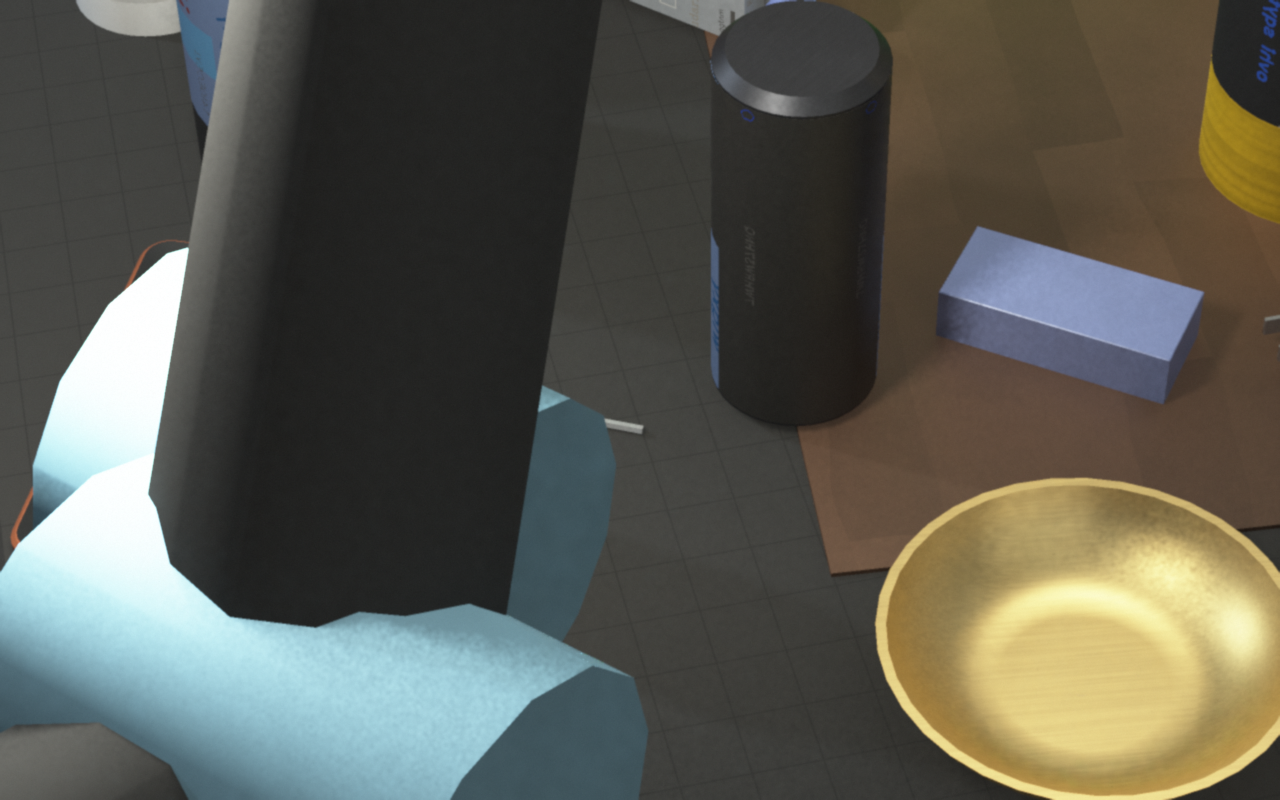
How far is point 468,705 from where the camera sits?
0.52 m

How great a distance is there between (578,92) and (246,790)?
14.0 cm

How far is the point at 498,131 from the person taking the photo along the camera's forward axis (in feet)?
1.78

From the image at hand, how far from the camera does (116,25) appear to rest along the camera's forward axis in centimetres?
113.1

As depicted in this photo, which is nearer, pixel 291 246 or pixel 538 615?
pixel 291 246

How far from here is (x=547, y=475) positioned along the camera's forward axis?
2.199 ft

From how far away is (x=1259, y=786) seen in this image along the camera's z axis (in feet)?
2.89

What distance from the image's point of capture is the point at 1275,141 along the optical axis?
1.02 metres

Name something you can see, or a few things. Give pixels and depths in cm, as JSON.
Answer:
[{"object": "can", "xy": [798, 210], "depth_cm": 91.3}]

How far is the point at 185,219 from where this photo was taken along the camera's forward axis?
3.478 ft

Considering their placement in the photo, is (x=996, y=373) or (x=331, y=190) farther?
(x=996, y=373)

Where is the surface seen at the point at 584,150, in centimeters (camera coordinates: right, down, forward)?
(-1.9, -8.7, 108.2)

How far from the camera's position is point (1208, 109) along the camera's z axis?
105.3 centimetres

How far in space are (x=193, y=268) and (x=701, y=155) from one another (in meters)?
0.54

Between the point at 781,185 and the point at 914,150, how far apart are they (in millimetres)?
179

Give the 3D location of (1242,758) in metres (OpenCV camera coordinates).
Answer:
(0.166, 0.099, 0.855)

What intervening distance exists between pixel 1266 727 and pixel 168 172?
43.3 cm

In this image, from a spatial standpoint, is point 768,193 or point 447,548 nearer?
point 447,548
